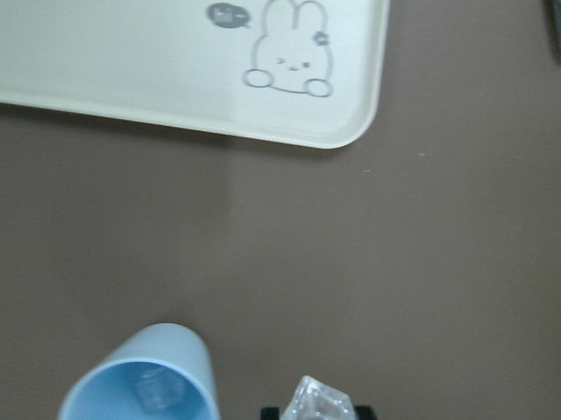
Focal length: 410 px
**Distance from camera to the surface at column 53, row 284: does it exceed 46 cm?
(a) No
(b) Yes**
(a)

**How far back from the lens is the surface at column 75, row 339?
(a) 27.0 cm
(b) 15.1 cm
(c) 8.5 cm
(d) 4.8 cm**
(a)

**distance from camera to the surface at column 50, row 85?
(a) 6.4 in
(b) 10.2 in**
(b)

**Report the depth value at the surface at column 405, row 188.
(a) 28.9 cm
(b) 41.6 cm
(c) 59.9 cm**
(a)

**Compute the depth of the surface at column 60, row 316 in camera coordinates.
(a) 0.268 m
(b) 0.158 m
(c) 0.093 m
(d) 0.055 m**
(a)

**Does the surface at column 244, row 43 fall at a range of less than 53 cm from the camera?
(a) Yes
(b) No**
(a)

